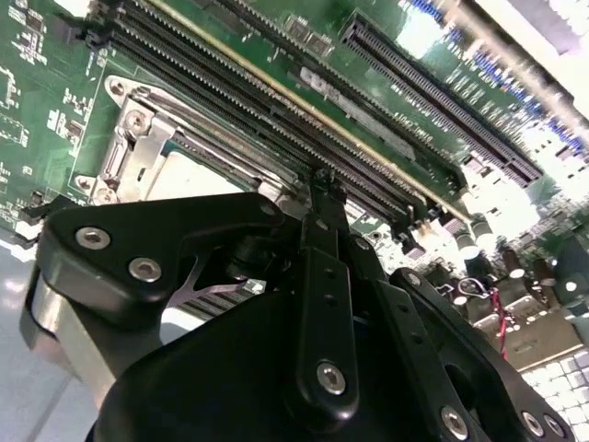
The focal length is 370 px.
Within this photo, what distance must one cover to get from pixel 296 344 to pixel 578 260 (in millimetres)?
155

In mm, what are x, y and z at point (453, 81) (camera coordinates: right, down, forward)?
(55, -47, 124)

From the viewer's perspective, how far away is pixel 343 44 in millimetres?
120

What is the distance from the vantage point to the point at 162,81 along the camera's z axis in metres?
0.136

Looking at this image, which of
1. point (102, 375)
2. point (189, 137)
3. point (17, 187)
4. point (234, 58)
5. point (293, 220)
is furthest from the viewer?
point (17, 187)

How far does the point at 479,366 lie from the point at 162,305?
0.255 feet

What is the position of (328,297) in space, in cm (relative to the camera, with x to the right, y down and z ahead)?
(0.8, 1.8, 8.4)

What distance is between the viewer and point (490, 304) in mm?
178

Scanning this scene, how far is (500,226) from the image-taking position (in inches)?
6.32

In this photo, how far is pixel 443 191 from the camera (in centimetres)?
12.1

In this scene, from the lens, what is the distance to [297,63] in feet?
0.380

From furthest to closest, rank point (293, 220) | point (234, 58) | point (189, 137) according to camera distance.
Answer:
point (189, 137) > point (293, 220) > point (234, 58)

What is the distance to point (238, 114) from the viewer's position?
13.7 centimetres

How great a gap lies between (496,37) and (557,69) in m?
0.012

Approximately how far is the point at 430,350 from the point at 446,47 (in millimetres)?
95

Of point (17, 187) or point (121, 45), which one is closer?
point (121, 45)

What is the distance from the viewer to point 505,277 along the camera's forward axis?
0.176 meters

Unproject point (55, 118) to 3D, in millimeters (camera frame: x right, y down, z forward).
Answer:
(-100, -42, 151)

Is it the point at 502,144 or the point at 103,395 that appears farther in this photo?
the point at 502,144

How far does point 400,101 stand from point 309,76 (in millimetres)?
38

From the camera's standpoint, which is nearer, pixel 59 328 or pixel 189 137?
pixel 59 328

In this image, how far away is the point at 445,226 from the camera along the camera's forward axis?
0.141 meters

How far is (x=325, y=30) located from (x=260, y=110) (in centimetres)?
3.5
